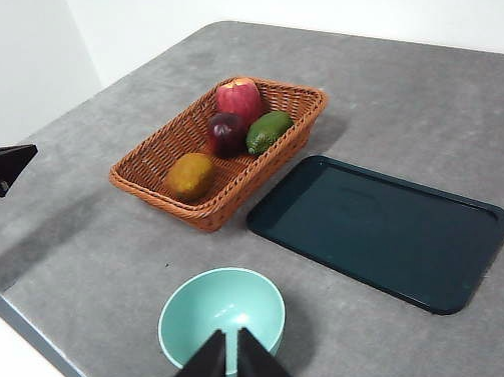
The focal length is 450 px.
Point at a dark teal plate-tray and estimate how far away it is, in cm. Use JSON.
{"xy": [418, 242], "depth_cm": 49.9}
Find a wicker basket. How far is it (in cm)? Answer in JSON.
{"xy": [139, 172], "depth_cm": 64.1}
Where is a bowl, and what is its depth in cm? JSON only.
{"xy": [228, 299], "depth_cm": 46.6}
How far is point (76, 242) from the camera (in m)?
0.62
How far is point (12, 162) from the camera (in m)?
0.57
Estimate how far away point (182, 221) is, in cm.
60.5
